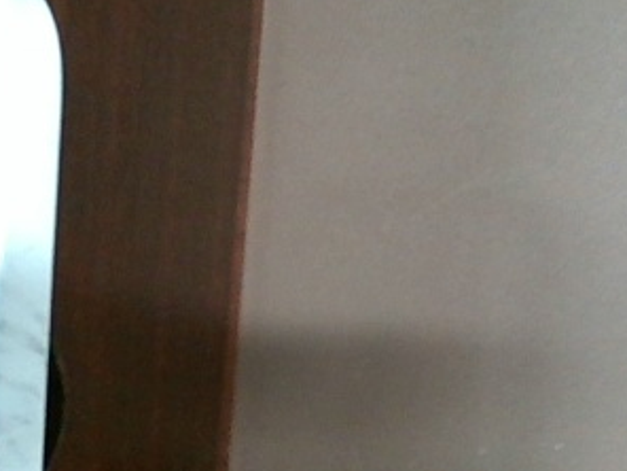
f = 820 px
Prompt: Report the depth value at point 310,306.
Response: Approximately 0.269 meters.

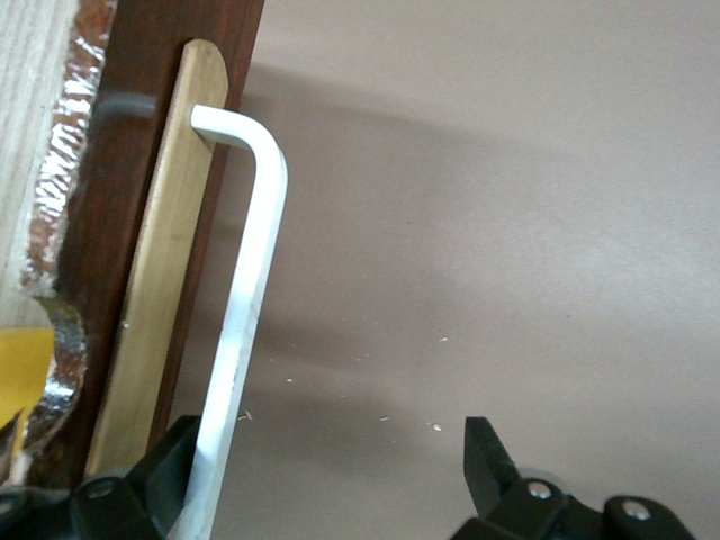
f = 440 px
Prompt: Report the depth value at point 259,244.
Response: Approximately 0.130 meters.

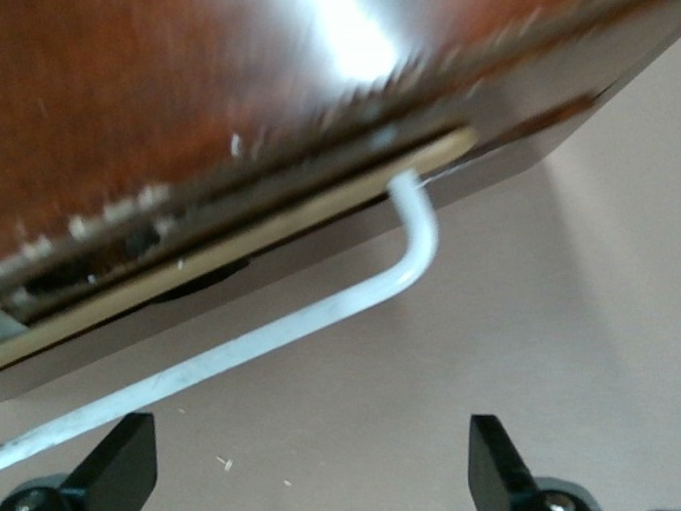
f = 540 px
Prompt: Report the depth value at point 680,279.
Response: Approximately 0.296 meters.

